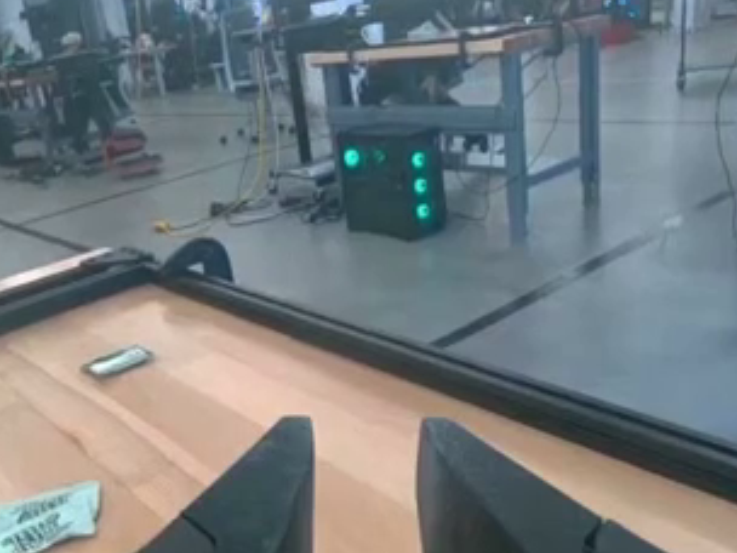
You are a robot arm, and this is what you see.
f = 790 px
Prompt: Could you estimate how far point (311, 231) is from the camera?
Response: about 4.10 m

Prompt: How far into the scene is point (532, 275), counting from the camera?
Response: about 3.15 m

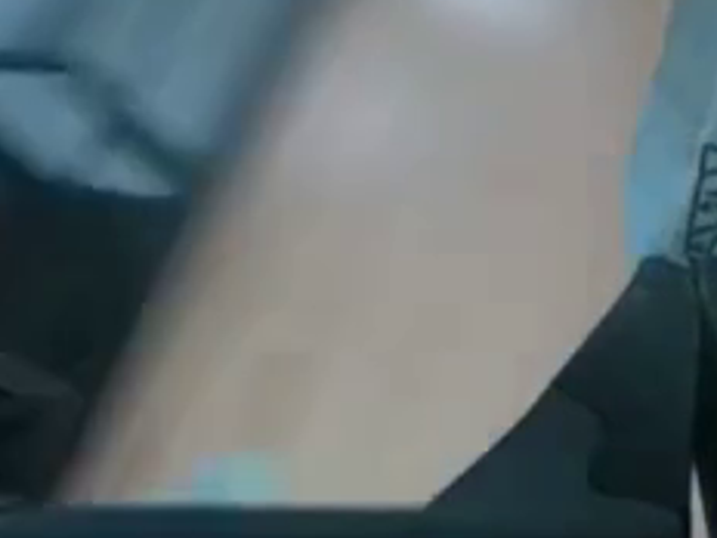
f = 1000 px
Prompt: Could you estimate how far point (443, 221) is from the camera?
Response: about 0.37 m

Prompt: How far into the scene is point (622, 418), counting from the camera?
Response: about 0.07 m

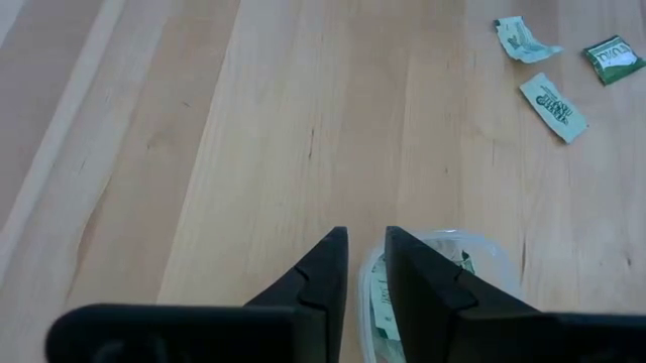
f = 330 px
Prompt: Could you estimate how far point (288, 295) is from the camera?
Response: about 0.06 m

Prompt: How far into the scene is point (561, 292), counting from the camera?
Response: about 0.23 m

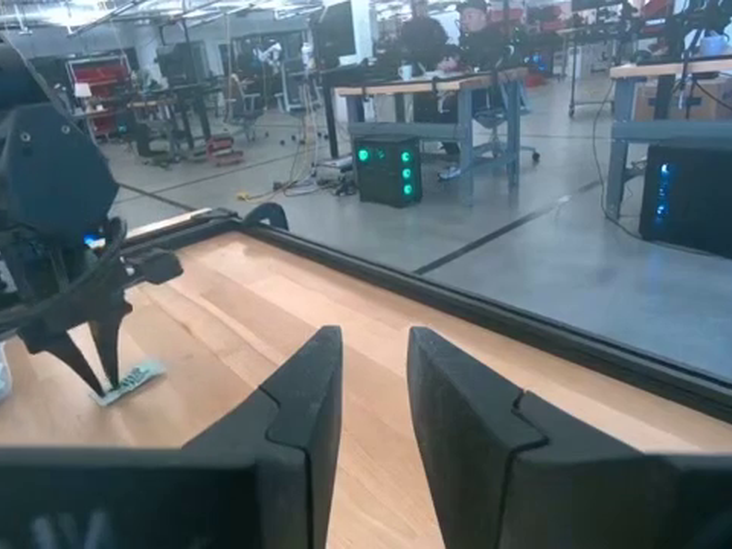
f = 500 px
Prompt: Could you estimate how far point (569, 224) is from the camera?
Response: about 3.10 m

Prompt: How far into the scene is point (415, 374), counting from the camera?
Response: about 0.10 m

